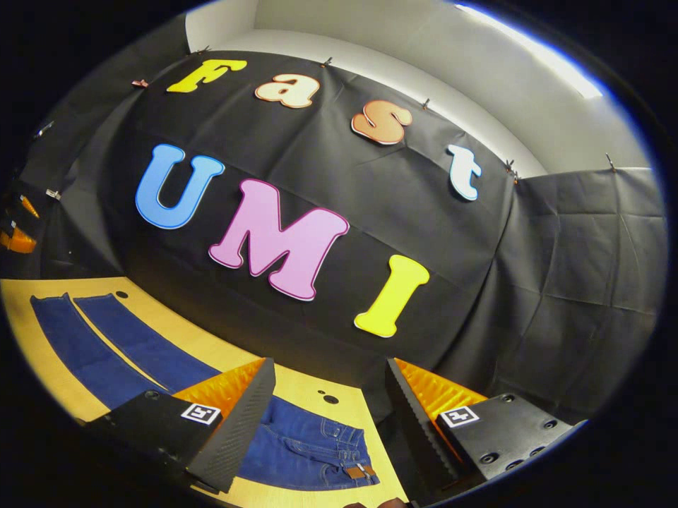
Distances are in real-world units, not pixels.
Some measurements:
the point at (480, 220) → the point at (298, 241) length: 723 millimetres
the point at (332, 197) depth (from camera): 694 millimetres
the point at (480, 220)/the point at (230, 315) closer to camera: The point at (230, 315)
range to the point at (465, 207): 784 millimetres
